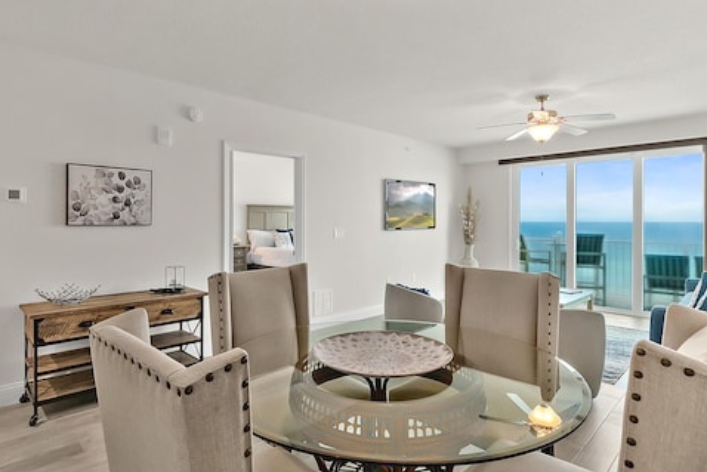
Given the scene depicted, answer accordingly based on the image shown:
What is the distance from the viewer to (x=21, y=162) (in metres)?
2.85

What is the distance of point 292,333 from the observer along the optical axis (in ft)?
7.83

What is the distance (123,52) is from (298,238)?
91.6 inches

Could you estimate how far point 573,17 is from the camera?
2.45 metres

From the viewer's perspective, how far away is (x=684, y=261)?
534 cm

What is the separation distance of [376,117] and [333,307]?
2.19 metres

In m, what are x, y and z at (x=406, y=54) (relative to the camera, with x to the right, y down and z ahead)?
(0.36, -1.27, 2.98)

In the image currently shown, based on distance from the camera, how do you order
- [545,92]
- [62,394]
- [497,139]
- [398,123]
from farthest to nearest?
[497,139] > [398,123] > [545,92] > [62,394]

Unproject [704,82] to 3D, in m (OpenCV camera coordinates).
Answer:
(2.90, -1.27, 3.60)

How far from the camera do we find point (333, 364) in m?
1.73

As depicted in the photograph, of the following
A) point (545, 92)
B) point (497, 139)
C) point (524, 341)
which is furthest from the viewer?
point (497, 139)

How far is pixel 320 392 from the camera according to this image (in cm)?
168

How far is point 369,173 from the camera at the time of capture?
5340 millimetres

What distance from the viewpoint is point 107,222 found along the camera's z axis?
10.5ft

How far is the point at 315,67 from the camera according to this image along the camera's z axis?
127 inches

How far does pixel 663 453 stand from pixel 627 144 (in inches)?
211

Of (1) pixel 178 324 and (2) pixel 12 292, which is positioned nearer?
(2) pixel 12 292

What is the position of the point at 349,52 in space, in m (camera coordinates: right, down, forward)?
(-0.03, -1.27, 2.95)

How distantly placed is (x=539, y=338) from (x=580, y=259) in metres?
4.49

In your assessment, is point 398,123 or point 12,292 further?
point 398,123

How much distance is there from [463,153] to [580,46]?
12.8 feet

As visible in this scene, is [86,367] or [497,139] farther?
[497,139]

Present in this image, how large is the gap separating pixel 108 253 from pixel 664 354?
134 inches
